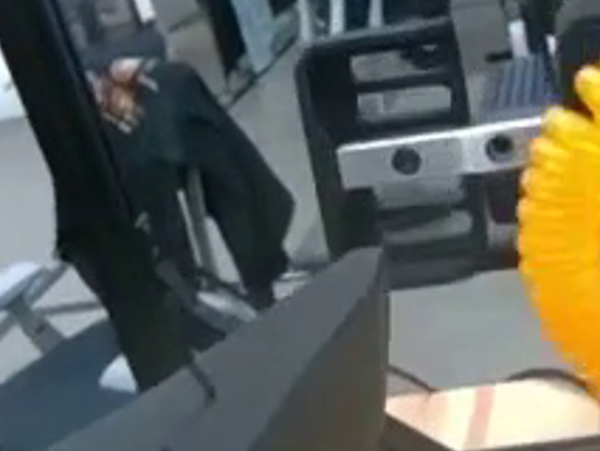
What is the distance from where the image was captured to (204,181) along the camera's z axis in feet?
5.80

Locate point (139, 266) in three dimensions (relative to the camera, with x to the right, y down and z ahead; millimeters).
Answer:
(-105, 26, 663)

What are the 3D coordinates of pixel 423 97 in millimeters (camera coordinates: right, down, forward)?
(27, -28, 198)

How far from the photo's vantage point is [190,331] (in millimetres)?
680

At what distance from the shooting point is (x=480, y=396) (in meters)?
0.85

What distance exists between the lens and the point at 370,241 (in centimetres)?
20.7

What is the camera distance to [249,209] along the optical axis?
1.77 metres

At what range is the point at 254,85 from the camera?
17.869ft

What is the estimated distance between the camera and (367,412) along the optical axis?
0.10 metres

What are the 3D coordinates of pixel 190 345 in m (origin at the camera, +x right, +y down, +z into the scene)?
(-0.072, 0.083, 0.684)

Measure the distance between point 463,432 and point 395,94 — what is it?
0.66 metres

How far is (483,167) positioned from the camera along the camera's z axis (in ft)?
0.63

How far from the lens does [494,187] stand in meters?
0.20
